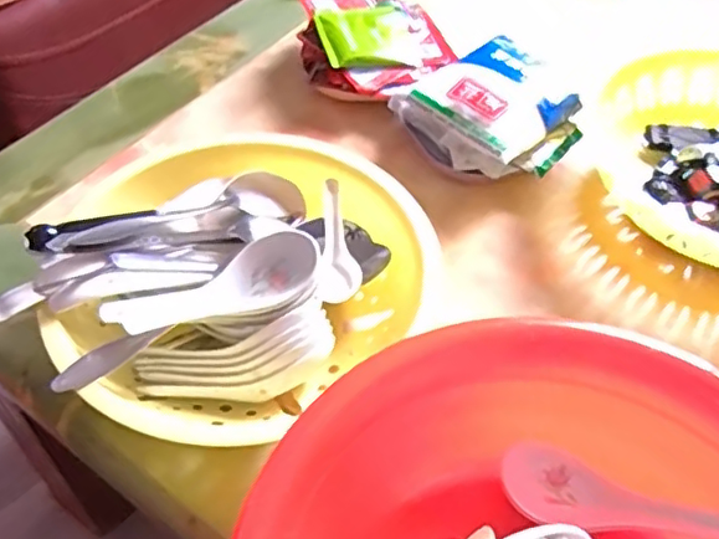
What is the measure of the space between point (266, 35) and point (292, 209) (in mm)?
301

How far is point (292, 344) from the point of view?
43.9 cm

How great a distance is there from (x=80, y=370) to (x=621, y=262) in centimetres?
40.7

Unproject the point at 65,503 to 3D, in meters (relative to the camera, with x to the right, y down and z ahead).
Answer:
(-0.375, 0.298, 0.880)

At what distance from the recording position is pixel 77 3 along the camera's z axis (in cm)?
100.8

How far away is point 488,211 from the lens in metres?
0.584

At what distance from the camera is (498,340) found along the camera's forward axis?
1.312ft

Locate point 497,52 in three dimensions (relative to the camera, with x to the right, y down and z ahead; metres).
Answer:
(0.118, -0.186, 0.621)

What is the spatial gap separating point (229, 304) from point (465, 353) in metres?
0.150

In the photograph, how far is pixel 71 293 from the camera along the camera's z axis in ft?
1.400

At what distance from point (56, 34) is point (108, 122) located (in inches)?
17.83

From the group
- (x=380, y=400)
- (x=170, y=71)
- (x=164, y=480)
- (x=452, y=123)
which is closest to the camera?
(x=380, y=400)

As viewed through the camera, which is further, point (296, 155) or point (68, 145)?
point (68, 145)

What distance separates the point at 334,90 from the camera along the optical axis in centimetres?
64.8

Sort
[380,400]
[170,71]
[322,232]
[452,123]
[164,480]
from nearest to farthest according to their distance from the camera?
[380,400] < [164,480] < [322,232] < [452,123] < [170,71]

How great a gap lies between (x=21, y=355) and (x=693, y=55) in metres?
0.595

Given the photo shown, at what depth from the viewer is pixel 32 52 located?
97.7cm

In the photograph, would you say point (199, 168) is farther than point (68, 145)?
No

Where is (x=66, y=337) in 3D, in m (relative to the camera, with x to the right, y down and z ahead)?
(-0.183, 0.042, 0.433)

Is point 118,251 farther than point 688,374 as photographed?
Yes

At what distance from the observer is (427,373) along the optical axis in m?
0.391

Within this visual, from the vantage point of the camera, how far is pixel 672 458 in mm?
391

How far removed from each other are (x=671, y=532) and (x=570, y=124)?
1.120 ft
